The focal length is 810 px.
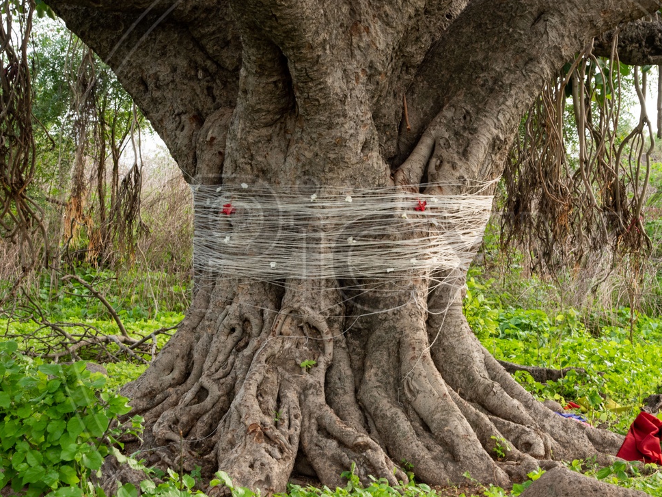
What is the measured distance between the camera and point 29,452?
6.42 ft

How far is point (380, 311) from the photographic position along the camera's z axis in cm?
355

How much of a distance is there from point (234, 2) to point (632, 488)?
86.7 inches

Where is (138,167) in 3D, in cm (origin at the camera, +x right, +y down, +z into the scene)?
(-110, -46, 482)

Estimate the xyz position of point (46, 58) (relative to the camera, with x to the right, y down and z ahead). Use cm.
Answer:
(-325, -218, 971)

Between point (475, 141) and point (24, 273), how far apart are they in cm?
237

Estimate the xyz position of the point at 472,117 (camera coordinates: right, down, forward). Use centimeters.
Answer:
(64, -59, 360)

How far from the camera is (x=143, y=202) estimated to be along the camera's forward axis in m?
9.98

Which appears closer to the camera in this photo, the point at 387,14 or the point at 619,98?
the point at 387,14

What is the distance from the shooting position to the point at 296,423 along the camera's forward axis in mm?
3251

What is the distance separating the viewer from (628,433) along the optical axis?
3.71 metres

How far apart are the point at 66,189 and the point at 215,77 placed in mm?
4672

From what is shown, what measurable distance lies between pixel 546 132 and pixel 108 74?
272 cm

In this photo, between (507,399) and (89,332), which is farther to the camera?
(89,332)

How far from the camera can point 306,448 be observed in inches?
128

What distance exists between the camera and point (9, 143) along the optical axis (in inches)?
178

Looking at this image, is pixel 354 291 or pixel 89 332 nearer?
pixel 354 291

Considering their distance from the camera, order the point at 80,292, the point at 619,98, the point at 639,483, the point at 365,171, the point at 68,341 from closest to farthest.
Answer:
1. the point at 639,483
2. the point at 365,171
3. the point at 619,98
4. the point at 68,341
5. the point at 80,292

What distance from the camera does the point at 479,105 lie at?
3.60 meters

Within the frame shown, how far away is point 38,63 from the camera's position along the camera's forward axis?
888cm

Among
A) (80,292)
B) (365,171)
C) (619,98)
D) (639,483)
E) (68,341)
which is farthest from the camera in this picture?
(80,292)

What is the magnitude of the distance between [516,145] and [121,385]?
2.94 m

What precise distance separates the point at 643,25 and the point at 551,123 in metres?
1.04
